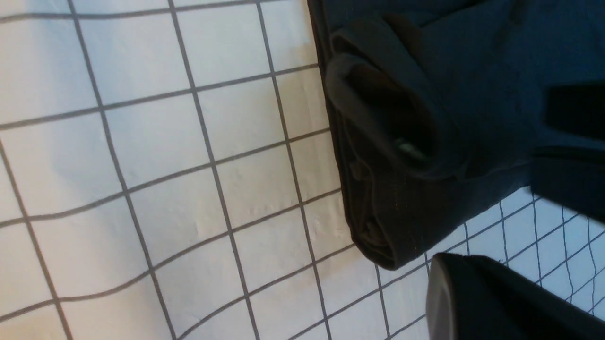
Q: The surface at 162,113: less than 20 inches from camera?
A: yes
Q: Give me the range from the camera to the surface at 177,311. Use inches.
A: 8.7 inches
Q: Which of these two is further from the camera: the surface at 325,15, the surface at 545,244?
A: the surface at 545,244
